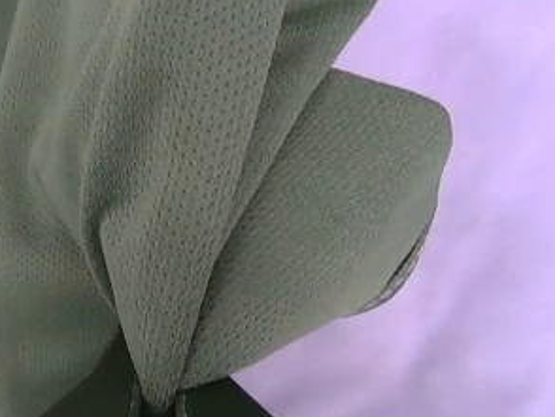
For my depth test, please say which of the point at x=146, y=161 and the point at x=516, y=191 is the farther object.
Comparing the point at x=516, y=191 and the point at x=146, y=161, the more distant object is the point at x=516, y=191.
How far does the camera sit from the point at x=133, y=44?
The camera is separated from the point at x=133, y=44 by 0.102 meters.
Along the viewing direction, how far away is the point at x=340, y=168?
The distance between the camera and the point at x=340, y=168 comes out to 0.116 meters.
how far away is the point at x=374, y=133 from the camera in this shot
Looking through the camera, the point at x=374, y=133 is about 0.121 meters away.
How far is the point at x=372, y=316 from me, looking through this camera?
The point at x=372, y=316 is at a depth of 0.226 meters.
